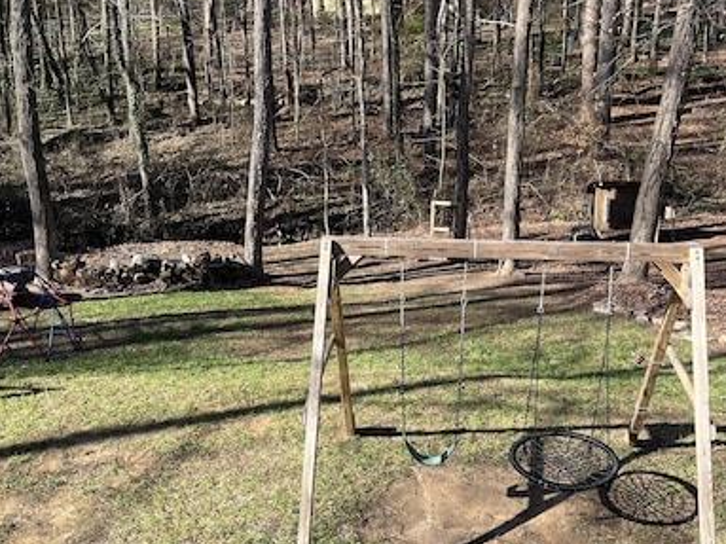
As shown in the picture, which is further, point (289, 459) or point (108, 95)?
point (108, 95)

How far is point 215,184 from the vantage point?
1976cm

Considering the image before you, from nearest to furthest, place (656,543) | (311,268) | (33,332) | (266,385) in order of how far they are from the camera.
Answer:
(656,543) → (266,385) → (33,332) → (311,268)

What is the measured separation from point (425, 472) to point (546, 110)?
18033mm

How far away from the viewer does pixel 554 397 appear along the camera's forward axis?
7.20 m

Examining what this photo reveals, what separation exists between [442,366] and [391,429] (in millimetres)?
1695

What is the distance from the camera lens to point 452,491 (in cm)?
560

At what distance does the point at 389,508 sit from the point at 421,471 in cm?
59

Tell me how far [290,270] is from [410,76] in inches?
561

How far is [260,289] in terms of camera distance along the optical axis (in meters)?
12.5

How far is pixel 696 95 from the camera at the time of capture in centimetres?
2386

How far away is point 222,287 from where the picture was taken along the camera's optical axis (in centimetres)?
1252

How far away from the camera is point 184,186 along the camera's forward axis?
20.0m

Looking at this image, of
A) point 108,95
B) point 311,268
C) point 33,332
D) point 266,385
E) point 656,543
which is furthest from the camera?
point 108,95

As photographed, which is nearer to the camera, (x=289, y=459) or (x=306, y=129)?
(x=289, y=459)

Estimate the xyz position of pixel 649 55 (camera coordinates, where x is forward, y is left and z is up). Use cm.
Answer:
(2601, -973, 736)

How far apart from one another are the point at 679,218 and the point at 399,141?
7.28 m

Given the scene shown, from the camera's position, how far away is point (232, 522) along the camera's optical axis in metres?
5.15

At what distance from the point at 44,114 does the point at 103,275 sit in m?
14.2

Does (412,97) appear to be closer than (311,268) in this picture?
No

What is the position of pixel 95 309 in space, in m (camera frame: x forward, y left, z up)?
(10.57, 3.83, -0.54)

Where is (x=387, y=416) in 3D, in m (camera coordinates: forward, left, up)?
(6.80, -0.22, -1.31)

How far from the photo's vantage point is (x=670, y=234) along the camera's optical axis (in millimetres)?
14568
